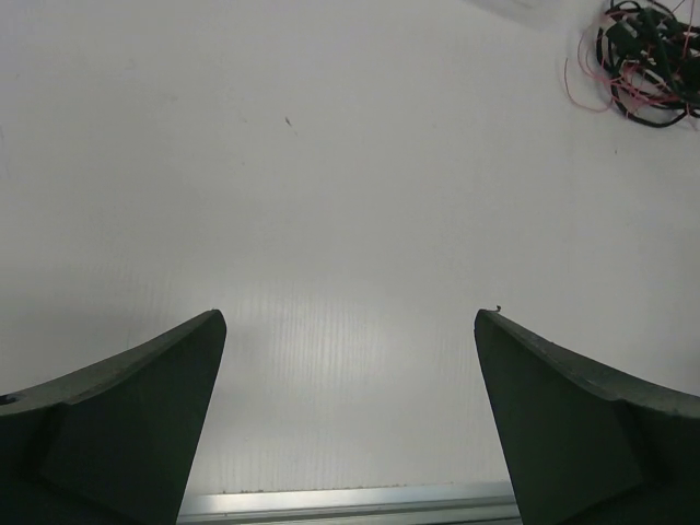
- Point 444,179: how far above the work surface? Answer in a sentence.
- It's 0.0 cm up.
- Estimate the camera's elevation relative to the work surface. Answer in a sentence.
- The camera is at 31.1 cm.
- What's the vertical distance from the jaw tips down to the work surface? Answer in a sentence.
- The drop is 17.0 cm.
